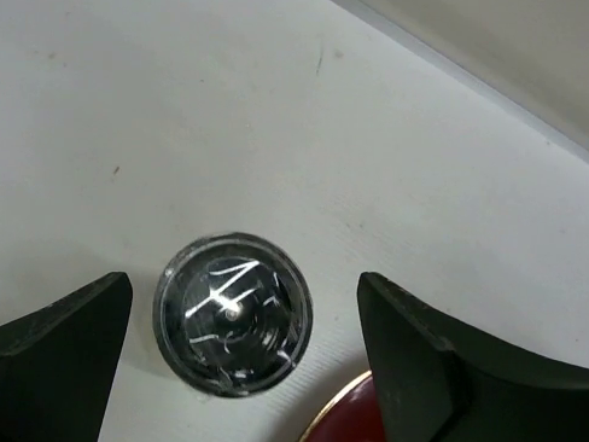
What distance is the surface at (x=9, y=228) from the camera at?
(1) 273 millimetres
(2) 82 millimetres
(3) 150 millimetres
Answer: (1) 273 millimetres
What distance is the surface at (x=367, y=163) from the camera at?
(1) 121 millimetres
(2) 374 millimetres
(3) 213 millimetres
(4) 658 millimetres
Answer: (2) 374 millimetres
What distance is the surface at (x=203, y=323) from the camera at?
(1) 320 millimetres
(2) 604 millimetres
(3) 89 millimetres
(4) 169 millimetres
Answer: (4) 169 millimetres
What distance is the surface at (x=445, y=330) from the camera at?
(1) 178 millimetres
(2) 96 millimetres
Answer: (2) 96 millimetres
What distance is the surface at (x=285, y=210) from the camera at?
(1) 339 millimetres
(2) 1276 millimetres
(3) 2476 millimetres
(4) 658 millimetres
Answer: (1) 339 millimetres
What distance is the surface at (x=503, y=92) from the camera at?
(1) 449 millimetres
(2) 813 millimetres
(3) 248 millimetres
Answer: (1) 449 millimetres
